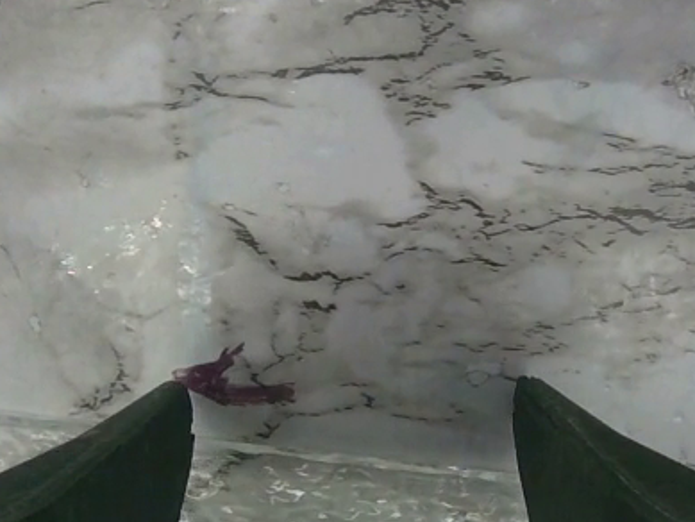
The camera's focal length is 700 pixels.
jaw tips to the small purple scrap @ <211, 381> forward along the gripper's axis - 7 millimeters
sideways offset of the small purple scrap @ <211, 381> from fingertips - Left: 31 millimeters
